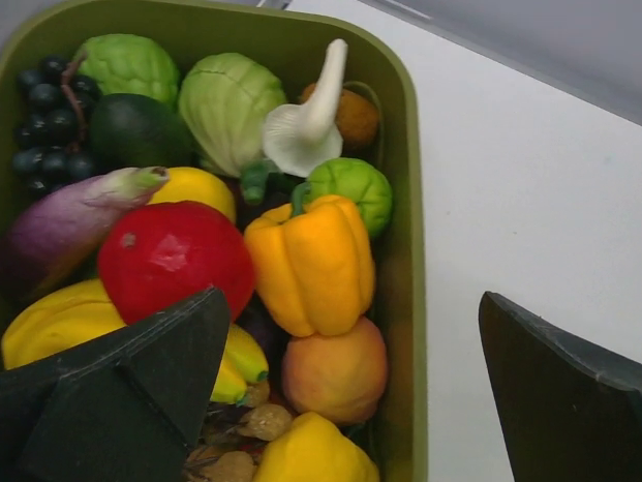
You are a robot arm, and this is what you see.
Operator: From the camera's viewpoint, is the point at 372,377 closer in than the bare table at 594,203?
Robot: yes
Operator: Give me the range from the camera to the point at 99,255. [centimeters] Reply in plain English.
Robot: Relative to the camera, the point at 99,255 sits at a depth of 22.4 cm.
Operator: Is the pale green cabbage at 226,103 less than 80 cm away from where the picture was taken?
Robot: yes
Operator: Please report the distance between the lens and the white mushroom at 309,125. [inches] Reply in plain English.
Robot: The white mushroom at 309,125 has a depth from the camera of 12.6 in.
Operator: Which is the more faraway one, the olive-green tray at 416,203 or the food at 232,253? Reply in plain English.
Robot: Given the olive-green tray at 416,203 and the food at 232,253, the farther one from the lens is the olive-green tray.
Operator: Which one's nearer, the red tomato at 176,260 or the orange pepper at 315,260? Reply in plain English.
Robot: Checking the red tomato at 176,260 against the orange pepper at 315,260, the one with less depth is the red tomato.
